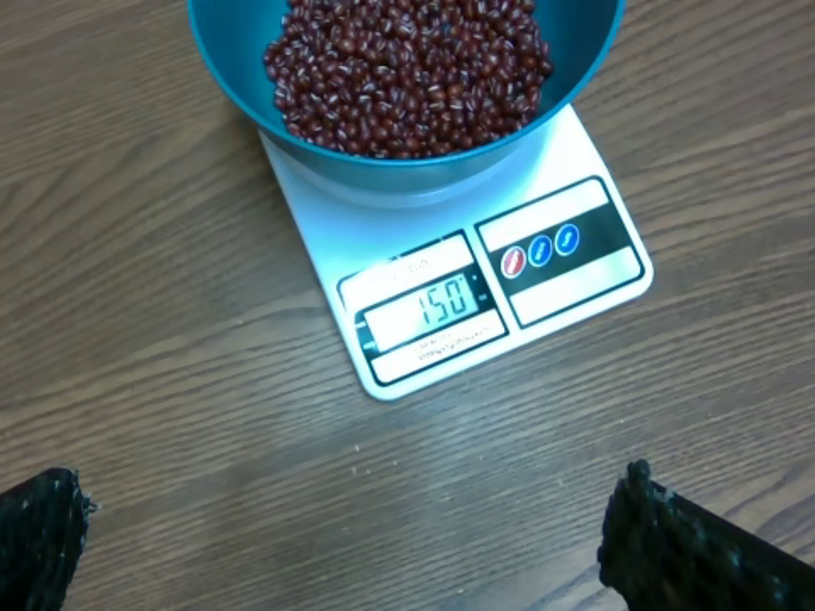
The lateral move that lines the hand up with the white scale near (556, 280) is 98 mm right.
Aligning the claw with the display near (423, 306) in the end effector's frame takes 34 mm right and 45 mm down.
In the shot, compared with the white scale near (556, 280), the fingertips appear lower.
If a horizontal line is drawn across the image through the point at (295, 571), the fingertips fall above it.
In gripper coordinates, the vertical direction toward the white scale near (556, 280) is down.
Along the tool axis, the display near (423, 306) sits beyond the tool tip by 169 mm.
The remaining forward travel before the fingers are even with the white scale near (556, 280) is 174 mm.
